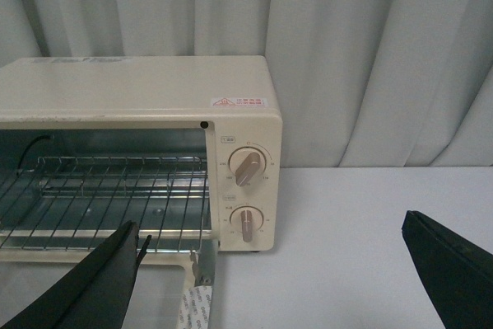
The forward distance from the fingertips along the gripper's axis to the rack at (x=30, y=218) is 24 cm.
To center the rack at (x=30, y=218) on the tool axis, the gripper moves 27 cm to the left and 22 cm down.
